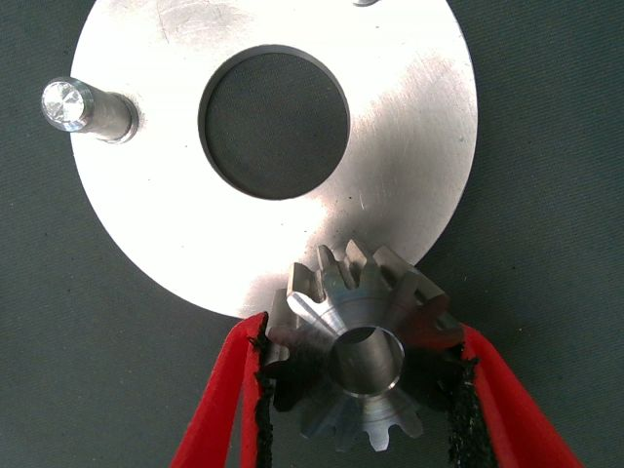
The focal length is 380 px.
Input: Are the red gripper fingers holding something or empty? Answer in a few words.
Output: Holding something
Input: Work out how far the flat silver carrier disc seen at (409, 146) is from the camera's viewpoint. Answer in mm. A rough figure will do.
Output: The flat silver carrier disc seen at (409, 146) appears at a camera distance of 126mm.
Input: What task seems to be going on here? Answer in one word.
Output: Assembly
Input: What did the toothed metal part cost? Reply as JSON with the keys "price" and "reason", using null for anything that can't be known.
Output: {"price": null, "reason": "The photo doesn't show what it cost."}
